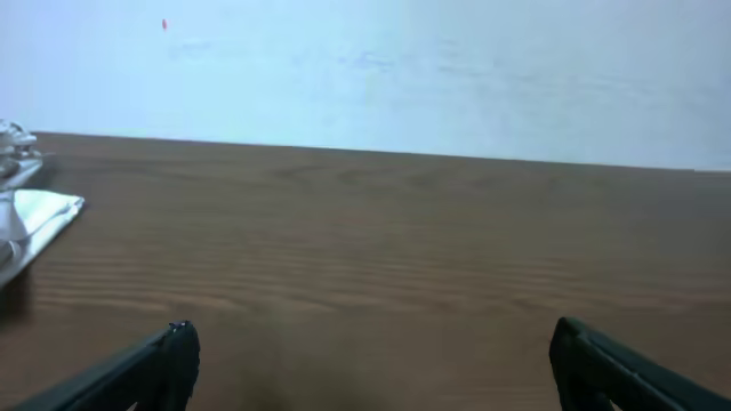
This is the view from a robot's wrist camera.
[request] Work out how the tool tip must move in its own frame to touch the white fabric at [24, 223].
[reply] 32.9 centimeters left, 9.7 centimeters down, 23.8 centimeters forward.
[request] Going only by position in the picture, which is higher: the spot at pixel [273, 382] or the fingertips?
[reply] The fingertips.
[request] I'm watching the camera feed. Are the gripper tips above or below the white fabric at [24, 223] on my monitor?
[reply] Below.
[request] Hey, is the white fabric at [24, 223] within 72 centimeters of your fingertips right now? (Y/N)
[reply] Y.
